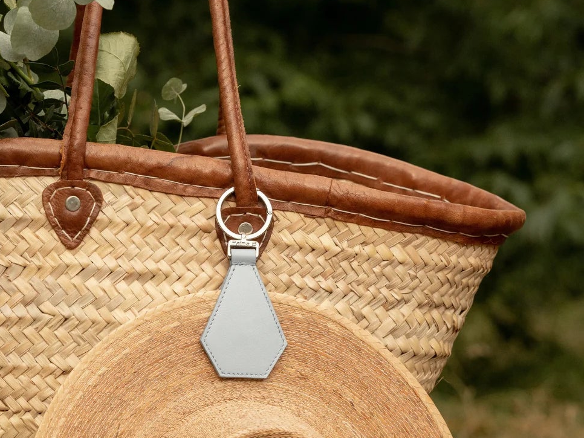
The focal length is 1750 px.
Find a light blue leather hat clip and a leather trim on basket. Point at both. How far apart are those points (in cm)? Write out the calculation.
Light blue leather hat clip: pixel (243, 307), depth ≈ 119.8 cm
Leather trim on basket: pixel (210, 173), depth ≈ 120.6 cm
Gap across the image ≈ 9.5 cm
Depth gap = 120.6 − 119.8 = 0.8 cm
Distance = √(gap across the image² + depth gap²) = √(9.5² + 0.8²) = 9.5 cm
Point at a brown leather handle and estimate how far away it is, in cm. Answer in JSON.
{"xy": [216, 8], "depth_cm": 123.7}
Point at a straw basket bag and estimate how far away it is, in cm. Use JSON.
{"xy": [81, 268], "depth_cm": 120.4}
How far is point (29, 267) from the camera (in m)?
1.205
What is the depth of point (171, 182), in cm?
120.4
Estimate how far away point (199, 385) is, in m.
1.209
